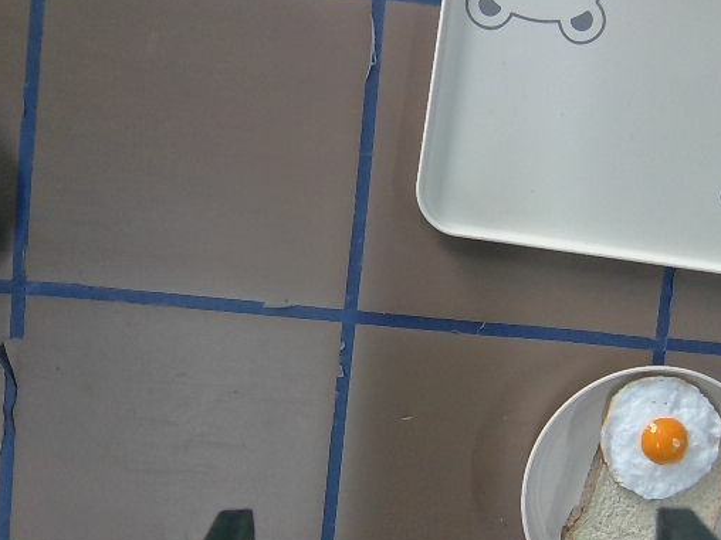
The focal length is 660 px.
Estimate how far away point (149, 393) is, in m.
0.488
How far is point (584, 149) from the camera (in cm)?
49.3
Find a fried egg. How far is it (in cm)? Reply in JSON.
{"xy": [660, 432], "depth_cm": 47.8}
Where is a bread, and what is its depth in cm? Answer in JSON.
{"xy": [611, 527], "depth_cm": 49.7}
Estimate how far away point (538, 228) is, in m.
0.494
